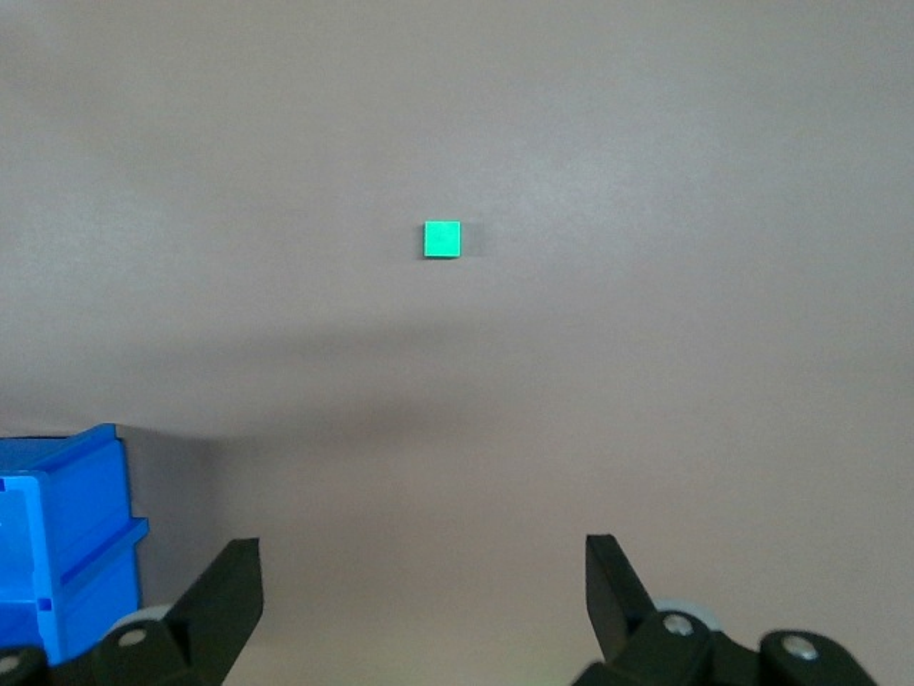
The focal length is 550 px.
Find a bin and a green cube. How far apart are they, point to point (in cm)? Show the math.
Bin: pixel (64, 530), depth ≈ 53.9 cm
Green cube: pixel (444, 237), depth ≈ 56.1 cm
Gap in the image plane ≈ 47.4 cm
Depth gap = 56.1 - 53.9 = 2.2 cm
Straight-line distance = √(gap in the image plane² + depth gap²) = √(47.4² + 2.2²) = 47.5 cm
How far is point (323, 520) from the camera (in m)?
0.647
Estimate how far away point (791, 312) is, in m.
0.587
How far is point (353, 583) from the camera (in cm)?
66.1
